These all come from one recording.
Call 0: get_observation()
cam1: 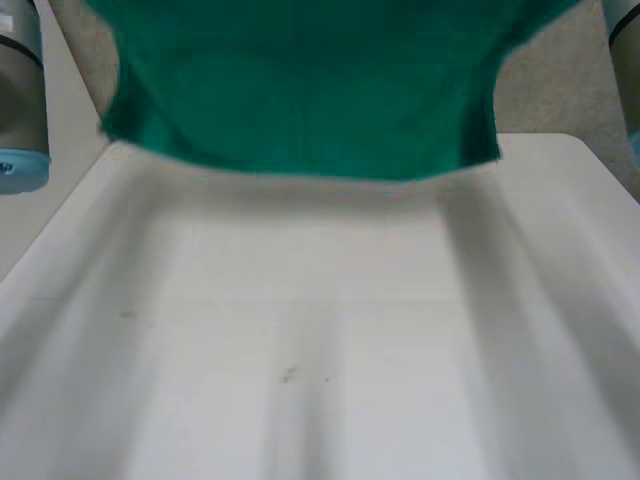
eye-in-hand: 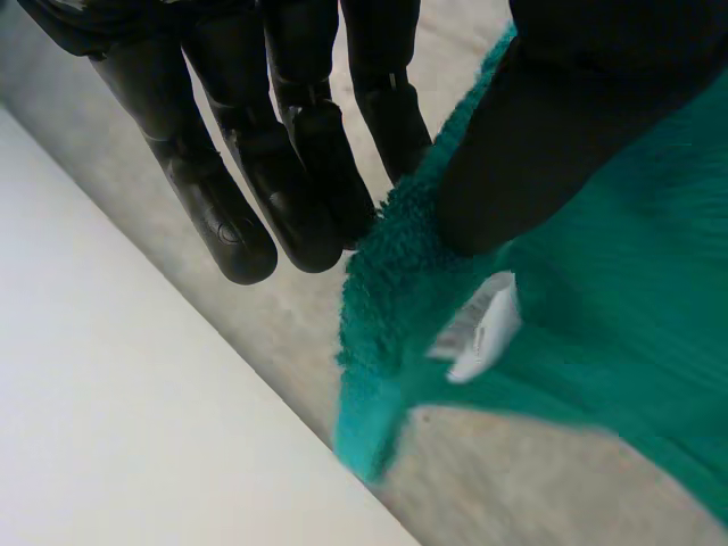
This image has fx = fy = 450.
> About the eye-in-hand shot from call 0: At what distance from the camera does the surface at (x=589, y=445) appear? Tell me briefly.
Close to 20.0in.
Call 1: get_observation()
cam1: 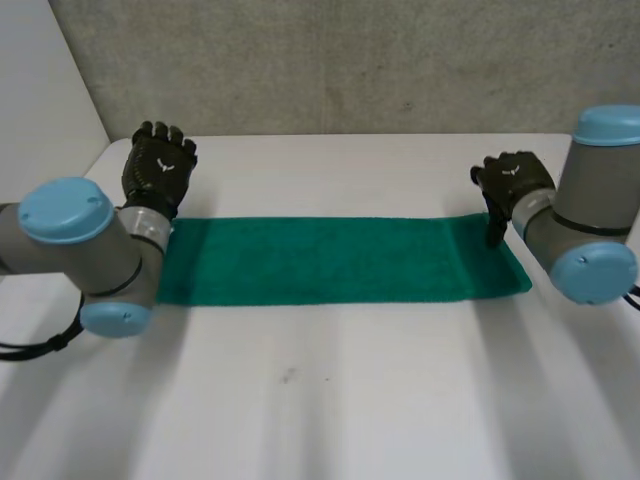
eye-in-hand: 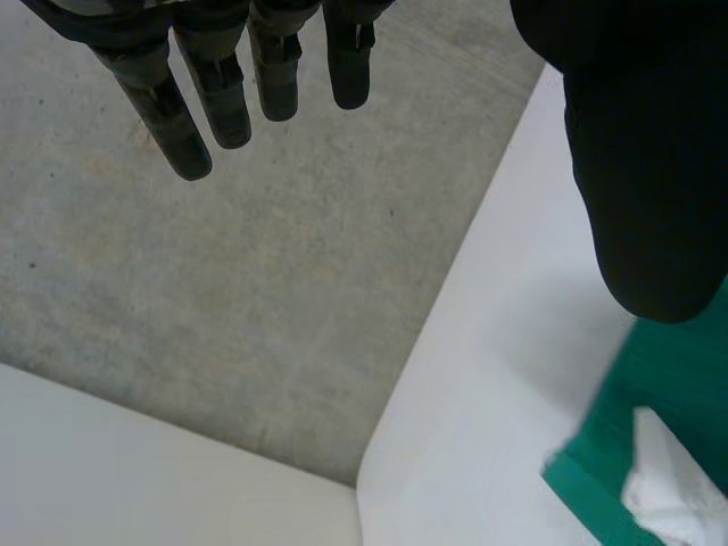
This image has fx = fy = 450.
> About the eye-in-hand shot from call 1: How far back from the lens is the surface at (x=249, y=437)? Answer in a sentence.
I'd estimate 23.2in.
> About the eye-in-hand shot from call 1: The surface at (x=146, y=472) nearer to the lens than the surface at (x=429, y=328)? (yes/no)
yes
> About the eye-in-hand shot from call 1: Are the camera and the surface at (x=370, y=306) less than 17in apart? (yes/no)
no
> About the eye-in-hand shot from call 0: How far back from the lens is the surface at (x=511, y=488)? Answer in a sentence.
I'd estimate 20.9in.
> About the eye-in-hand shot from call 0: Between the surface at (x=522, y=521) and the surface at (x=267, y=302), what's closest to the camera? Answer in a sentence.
The surface at (x=522, y=521) is closer.
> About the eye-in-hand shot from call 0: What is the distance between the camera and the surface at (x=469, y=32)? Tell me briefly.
Maybe 23.1in.
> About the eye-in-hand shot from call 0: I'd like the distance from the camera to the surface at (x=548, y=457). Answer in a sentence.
I'd estimate 20.5in.
